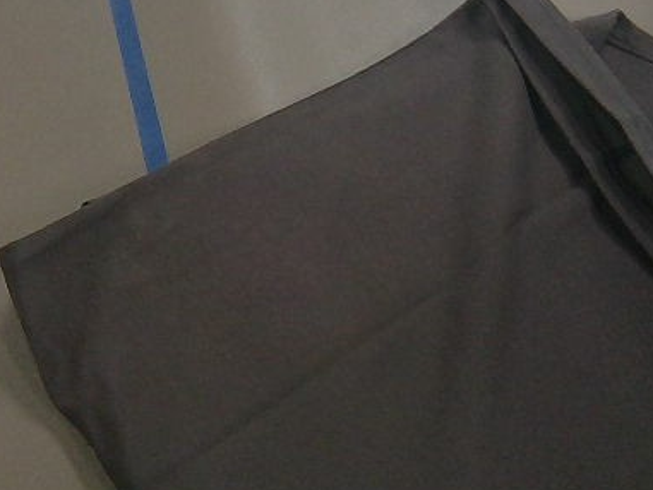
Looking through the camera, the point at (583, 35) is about 16.1 in away.
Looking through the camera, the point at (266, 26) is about 15.4 in away.
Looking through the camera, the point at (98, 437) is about 11.3 in away.
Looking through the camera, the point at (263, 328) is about 12.6 in away.
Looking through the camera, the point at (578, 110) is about 14.8 in away.
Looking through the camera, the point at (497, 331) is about 13.1 in away.
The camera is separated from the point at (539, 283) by 13.6 in.
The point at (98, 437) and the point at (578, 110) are 10.1 in apart.
